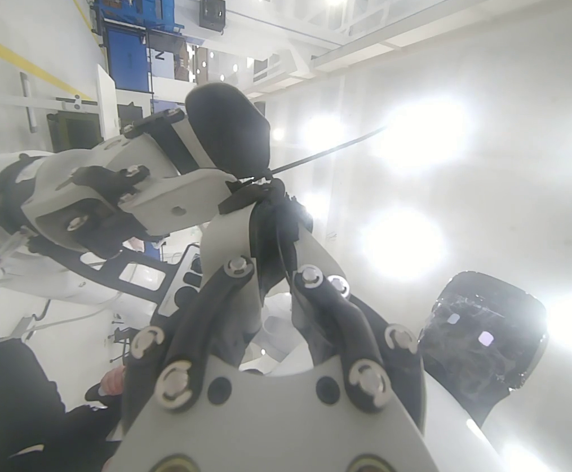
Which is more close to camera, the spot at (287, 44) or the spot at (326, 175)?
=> The spot at (287, 44) is nearer.
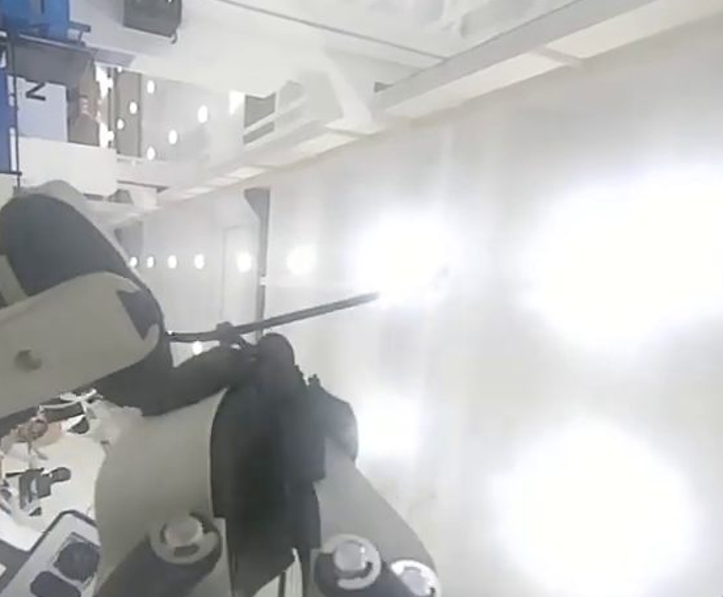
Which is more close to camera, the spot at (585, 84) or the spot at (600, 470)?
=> The spot at (600, 470) is nearer.
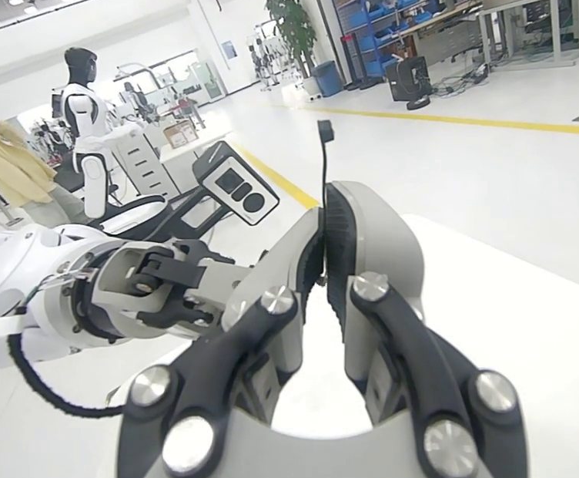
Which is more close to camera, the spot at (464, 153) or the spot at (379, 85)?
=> The spot at (464, 153) is nearer.
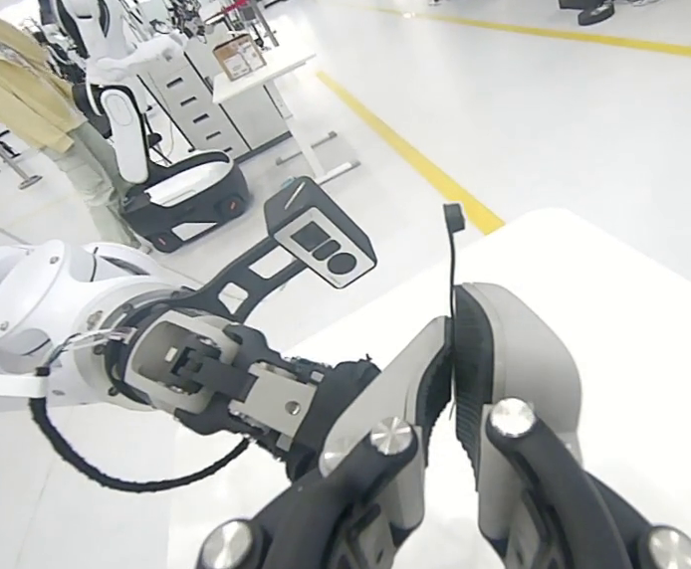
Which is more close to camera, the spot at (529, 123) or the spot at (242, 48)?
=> The spot at (529, 123) is nearer.
